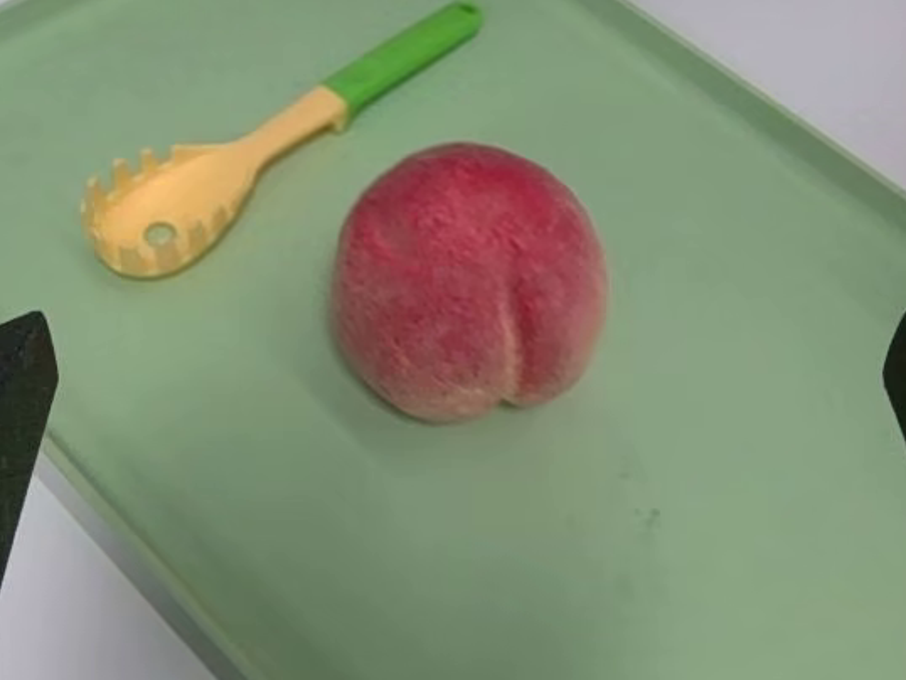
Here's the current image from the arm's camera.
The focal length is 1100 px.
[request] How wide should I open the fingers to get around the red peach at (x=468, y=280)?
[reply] ~70 millimeters
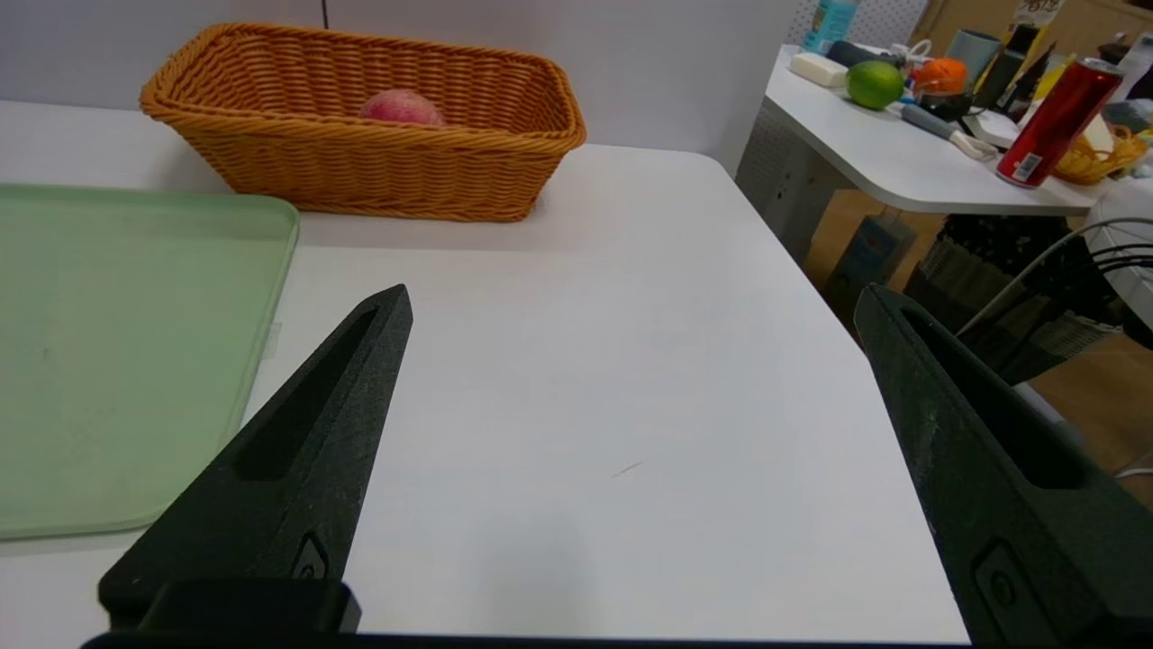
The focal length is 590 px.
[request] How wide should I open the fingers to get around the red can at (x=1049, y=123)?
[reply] ~58 millimeters
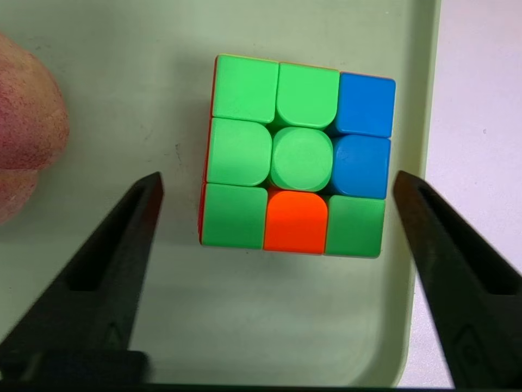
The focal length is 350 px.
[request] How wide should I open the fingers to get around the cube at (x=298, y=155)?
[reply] ~18 millimeters
